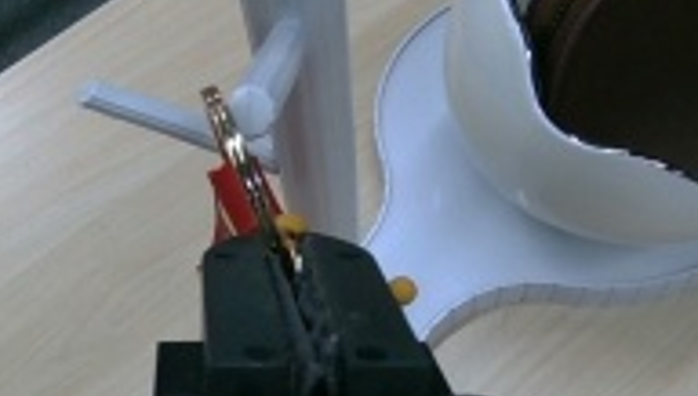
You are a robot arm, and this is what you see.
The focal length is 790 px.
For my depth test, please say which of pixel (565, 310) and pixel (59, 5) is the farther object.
pixel (59, 5)
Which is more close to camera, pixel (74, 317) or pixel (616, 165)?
pixel (616, 165)
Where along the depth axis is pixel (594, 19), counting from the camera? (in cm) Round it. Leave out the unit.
25
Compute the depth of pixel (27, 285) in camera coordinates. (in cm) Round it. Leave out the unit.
34
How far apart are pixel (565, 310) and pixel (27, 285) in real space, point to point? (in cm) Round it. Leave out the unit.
23
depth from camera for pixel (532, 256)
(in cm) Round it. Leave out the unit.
32
